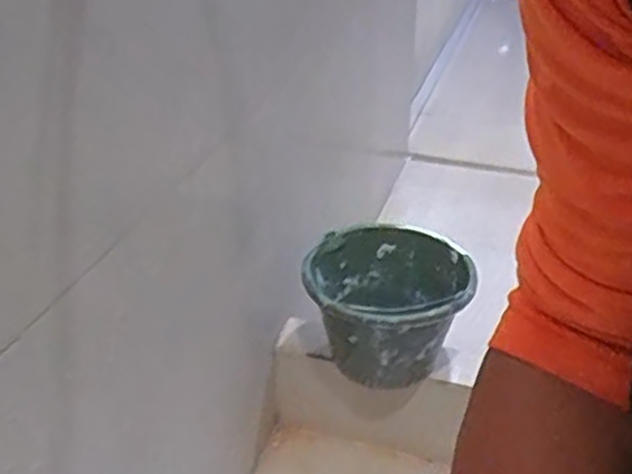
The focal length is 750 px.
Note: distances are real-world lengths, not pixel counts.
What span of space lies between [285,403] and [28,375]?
66.0 centimetres

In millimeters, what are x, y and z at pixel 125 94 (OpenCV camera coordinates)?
(-167, -126, 663)

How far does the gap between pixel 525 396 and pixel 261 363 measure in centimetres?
78.2

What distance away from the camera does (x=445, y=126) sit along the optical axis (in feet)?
7.37

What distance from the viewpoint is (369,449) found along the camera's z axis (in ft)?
3.85

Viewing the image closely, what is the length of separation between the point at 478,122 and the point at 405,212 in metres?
0.61

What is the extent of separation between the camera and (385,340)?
1.02 meters

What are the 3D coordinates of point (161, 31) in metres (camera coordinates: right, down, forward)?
(-0.144, -0.192, 0.703)

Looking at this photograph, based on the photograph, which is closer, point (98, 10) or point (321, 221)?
point (98, 10)

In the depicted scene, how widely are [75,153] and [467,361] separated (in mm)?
740

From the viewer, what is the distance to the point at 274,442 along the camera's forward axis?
1.18m

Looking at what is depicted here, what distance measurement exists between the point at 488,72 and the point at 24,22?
2.13 metres

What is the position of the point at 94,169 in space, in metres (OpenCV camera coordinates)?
(-0.184, -0.056, 0.628)

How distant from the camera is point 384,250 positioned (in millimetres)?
1159

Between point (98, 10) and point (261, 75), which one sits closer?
point (98, 10)

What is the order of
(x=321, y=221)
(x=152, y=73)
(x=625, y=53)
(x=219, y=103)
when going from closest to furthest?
(x=625, y=53), (x=152, y=73), (x=219, y=103), (x=321, y=221)

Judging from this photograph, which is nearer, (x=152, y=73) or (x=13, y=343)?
(x=13, y=343)

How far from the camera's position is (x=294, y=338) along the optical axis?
3.961 ft

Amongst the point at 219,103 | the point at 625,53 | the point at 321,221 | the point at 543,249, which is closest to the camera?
the point at 625,53

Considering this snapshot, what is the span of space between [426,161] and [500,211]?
0.29 meters

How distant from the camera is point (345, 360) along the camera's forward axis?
1.07 meters

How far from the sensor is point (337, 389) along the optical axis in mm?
1194

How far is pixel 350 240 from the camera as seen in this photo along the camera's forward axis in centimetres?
115.9
